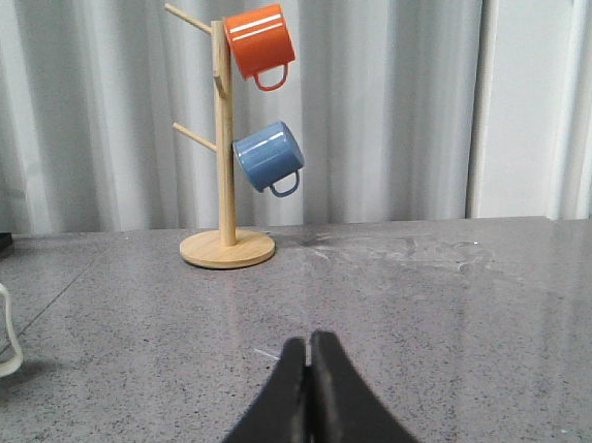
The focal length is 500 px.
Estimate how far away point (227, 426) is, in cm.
33.9
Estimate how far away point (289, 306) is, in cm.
51.4
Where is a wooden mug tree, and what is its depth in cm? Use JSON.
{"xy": [231, 247], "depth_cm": 65.2}
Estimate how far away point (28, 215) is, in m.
0.770
